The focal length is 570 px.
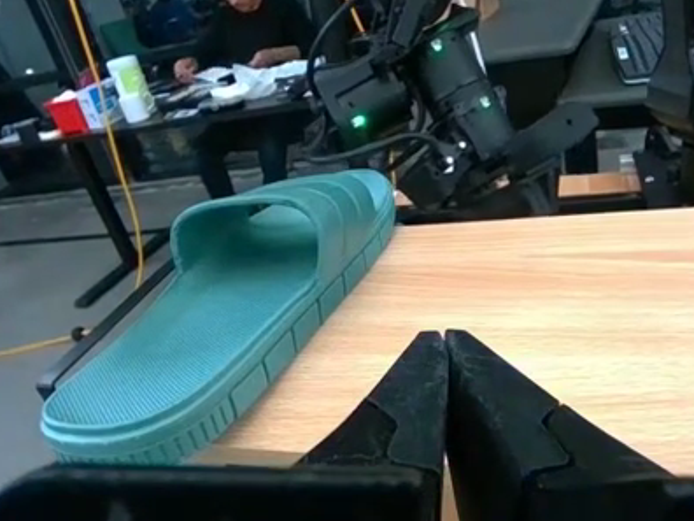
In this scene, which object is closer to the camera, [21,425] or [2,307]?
[21,425]

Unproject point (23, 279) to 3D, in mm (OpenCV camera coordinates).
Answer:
(-1706, 102, 3106)

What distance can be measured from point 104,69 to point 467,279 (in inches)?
89.32

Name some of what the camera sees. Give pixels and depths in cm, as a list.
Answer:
- ribbed teal slide (232, 313): 28.3 cm

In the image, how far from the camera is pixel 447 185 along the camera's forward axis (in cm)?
45.8

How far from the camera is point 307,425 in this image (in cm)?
24.5

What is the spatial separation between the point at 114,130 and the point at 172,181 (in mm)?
1710

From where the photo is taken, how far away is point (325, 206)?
29.9 cm

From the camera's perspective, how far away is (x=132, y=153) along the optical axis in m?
3.724

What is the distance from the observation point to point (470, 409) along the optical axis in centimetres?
7.7

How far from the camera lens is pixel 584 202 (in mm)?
635

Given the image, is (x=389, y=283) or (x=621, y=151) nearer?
(x=389, y=283)

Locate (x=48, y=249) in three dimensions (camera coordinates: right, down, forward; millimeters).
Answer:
(-1734, -62, 3410)

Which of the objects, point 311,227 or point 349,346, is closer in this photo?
point 349,346

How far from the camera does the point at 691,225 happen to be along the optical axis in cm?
30.2

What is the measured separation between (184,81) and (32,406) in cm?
134.3

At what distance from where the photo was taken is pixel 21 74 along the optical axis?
383.3 cm

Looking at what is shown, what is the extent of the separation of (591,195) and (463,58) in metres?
0.293
